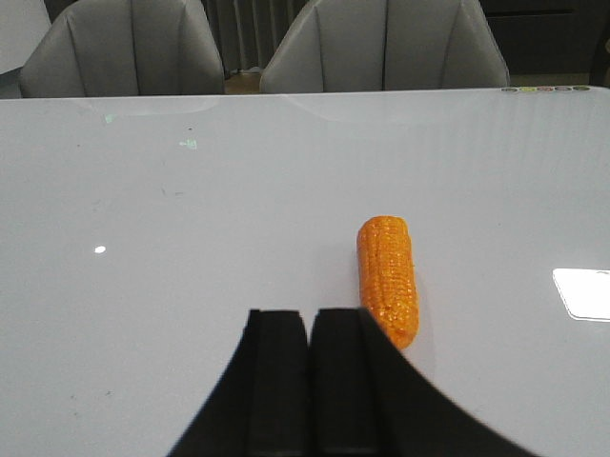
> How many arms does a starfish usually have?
Most starfish have five arms.
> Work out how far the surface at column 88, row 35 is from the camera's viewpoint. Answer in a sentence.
The depth is 114.3 cm.
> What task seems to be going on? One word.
Grasping
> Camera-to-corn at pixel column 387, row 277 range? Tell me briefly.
33.1 cm.
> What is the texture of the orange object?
Its surface is bumpy, with small kernel-like bumps all over.
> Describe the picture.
A dark gripper points toward a bumpy orange object on a white table, with grey chairs behind it.
